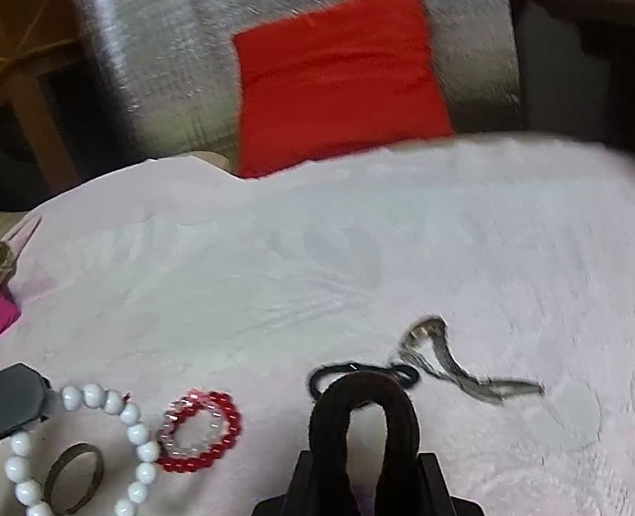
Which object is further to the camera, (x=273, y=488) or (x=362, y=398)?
(x=273, y=488)

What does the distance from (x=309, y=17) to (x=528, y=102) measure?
51.4cm

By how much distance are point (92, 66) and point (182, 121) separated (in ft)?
1.032

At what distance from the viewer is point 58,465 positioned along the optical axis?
0.272 m

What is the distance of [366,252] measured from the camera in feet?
1.254

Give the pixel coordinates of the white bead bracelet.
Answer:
[87, 467]

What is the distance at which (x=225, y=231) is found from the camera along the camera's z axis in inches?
20.54

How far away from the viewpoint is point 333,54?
79.3 cm

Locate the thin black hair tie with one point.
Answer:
[362, 377]

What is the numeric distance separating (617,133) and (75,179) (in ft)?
4.311

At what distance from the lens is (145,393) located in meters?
0.307

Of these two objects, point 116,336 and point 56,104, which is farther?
point 56,104

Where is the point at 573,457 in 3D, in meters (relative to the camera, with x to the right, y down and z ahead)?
(0.129, 0.096, 0.174)

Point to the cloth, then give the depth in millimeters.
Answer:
(567, 277), 287 millimeters

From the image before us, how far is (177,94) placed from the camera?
101.6cm

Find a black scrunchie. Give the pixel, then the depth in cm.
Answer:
(364, 474), 20.3 cm

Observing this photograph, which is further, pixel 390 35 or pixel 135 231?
pixel 390 35

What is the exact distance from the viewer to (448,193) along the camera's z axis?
449mm

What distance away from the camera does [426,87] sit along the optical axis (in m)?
0.751

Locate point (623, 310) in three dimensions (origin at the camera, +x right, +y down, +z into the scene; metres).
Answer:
(0.208, 0.027, 0.244)

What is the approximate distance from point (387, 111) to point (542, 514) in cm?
70.5
